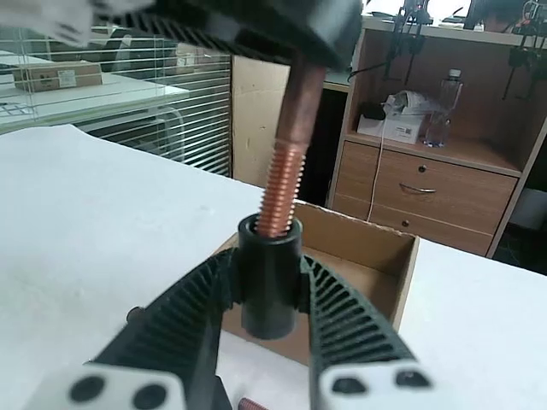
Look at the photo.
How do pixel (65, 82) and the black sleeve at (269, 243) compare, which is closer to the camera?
the black sleeve at (269, 243)

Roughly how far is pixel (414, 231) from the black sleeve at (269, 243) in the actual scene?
110.5 centimetres

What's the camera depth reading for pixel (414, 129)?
109.2 centimetres

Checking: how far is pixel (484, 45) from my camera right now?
110.4 centimetres

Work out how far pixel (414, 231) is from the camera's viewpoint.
114.5 centimetres

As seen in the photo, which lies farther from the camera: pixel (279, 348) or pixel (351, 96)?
pixel (351, 96)

